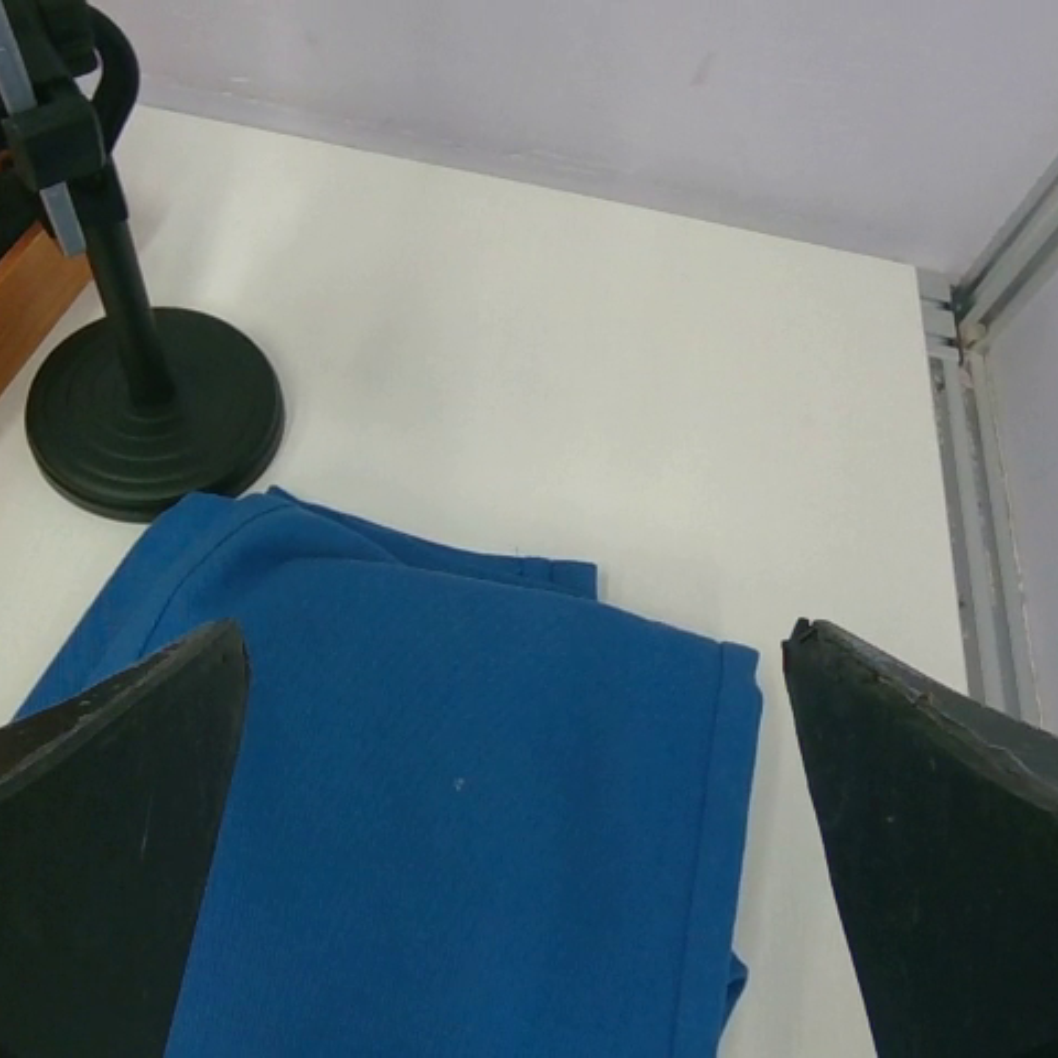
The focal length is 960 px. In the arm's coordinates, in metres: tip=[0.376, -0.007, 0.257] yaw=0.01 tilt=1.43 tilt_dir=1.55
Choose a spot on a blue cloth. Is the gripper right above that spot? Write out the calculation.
Blue cloth: at (474, 880)
Spot straight below the gripper: (424, 886)
Offset right in the image ≈ 0.017 m
Offset up in the image ≈ 0.002 m
Image right, in the arm's axes = (cos(yaw), sin(yaw)) = (cos(0.01), sin(0.01)) = (1.000, 0.010)
Image up, in the arm's axes = (-sin(yaw), cos(yaw)) = (-0.010, 1.000)
Move = offset right · image right + offset up · image up = 0.017 · (1.000, 0.010) + 0.002 · (-0.010, 1.000) = (0.017, 0.002) m
Goal = tip + move = (0.376, -0.007) + (0.017, 0.002) = (0.393, -0.005) m
Length of the move = √(0.017² + 0.002²) = 0.017 m
Lined up (within 0.02 m)? 0.017 < 0.02, so yes
